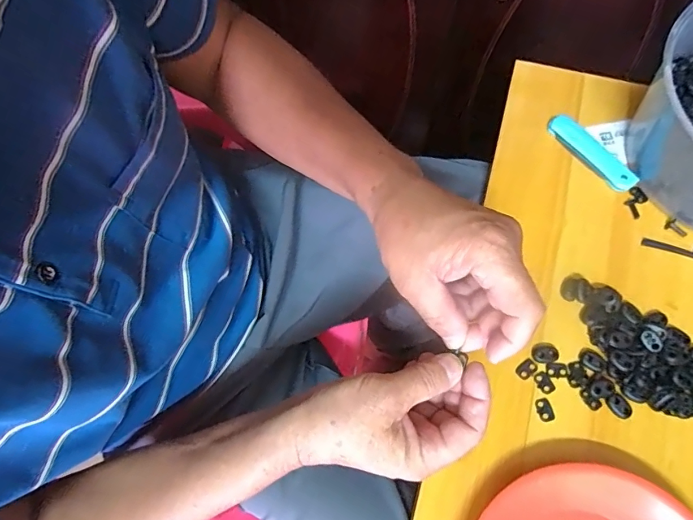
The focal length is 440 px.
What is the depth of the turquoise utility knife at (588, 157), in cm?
43.5
